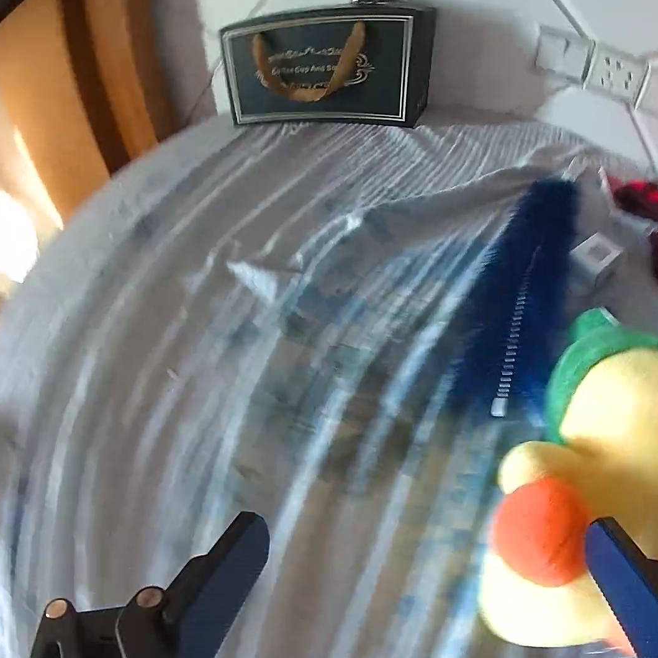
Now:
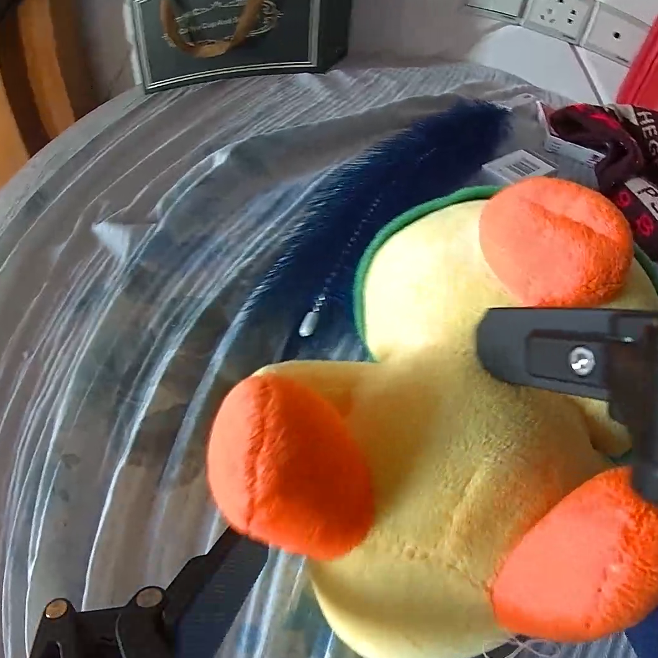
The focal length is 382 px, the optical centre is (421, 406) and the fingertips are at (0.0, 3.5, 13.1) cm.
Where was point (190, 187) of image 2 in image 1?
[329, 245]
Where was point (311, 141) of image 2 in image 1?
[427, 211]
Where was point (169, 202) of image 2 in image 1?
[309, 256]
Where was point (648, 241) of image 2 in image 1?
out of view
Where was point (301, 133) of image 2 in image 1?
[420, 204]
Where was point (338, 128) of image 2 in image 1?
[448, 201]
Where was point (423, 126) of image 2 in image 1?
[524, 210]
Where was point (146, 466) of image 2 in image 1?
[332, 482]
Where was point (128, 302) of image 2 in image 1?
[289, 345]
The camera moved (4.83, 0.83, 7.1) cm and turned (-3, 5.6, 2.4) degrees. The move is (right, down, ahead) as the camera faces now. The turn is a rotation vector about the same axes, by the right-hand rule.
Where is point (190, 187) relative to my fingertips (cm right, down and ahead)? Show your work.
Match in image 1: (329, 245)
Lens distortion: too large to triangulate
Depth ≈ 18.4 cm
Right of the camera ≈ -15.1 cm
Down from the camera ≈ -14.3 cm
From the fingertips = (right, down, depth) - fingertips = (-15.1, -14.3, 18.4) - (0.0, 3.5, 13.1) = (-15.1, -17.8, 5.3) cm
Between the fingers? no
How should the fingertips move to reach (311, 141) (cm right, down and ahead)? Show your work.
Match in image 1: (427, 211)
Lens distortion: too large to triangulate
Depth ≈ 21.9 cm
Right of the camera ≈ -7.9 cm
Down from the camera ≈ -19.2 cm
From the fingertips = (right, down, depth) - fingertips = (-7.9, -19.2, 21.9) - (0.0, 3.5, 13.1) = (-7.9, -22.7, 8.8) cm
Between the fingers? no
